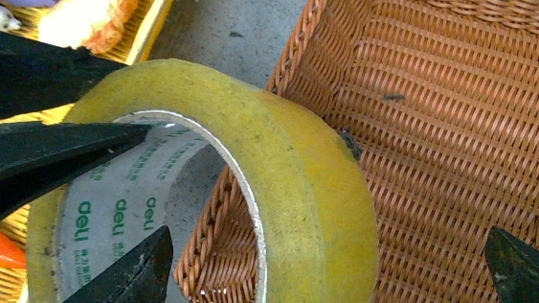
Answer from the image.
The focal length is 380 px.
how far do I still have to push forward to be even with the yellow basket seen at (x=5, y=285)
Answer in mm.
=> 135 millimetres.
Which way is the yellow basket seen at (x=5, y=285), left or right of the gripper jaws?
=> Left.
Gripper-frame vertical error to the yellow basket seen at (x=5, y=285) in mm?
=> 180 millimetres down.
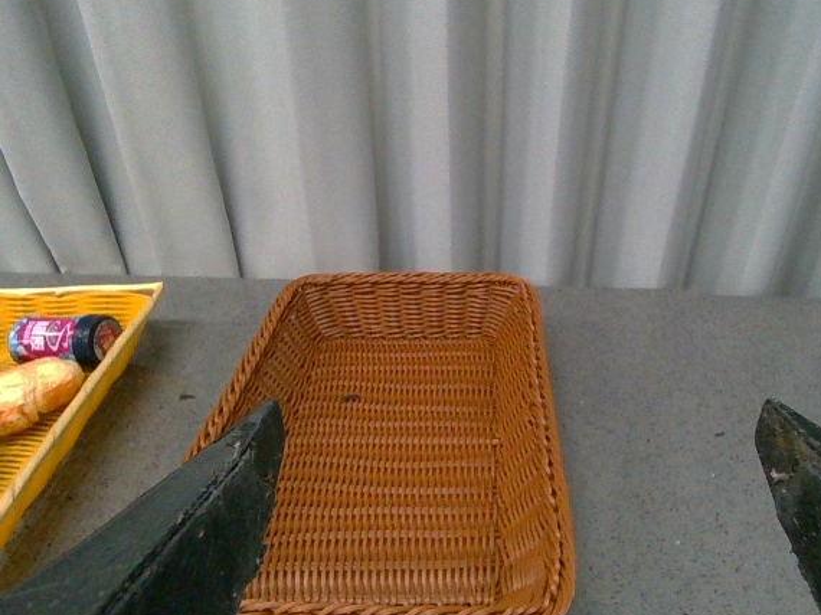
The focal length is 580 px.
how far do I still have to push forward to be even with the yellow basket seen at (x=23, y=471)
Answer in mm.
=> 195 millimetres.
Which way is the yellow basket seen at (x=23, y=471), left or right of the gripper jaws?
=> Left.
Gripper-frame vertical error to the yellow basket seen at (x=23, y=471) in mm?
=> 235 millimetres down.
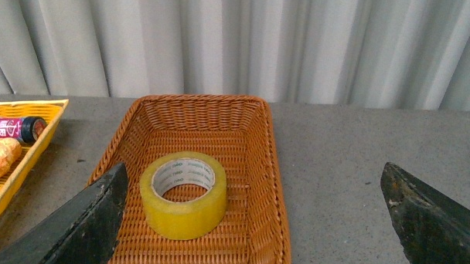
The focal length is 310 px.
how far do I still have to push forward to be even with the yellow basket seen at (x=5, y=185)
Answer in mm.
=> 217 millimetres.
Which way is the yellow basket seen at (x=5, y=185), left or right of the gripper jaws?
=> Left.
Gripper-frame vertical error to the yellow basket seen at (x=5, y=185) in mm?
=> 230 millimetres down.
